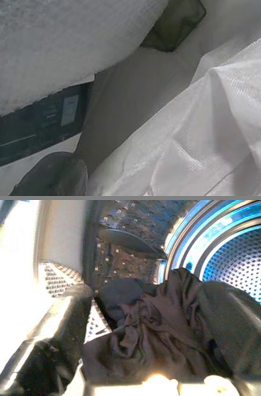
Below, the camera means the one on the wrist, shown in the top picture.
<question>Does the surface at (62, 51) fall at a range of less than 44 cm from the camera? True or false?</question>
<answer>true</answer>
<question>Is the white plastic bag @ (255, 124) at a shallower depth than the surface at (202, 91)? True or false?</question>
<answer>true</answer>
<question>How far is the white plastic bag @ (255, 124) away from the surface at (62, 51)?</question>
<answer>It's about 0.178 m.</answer>
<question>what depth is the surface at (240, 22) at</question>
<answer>About 0.409 m from the camera.</answer>
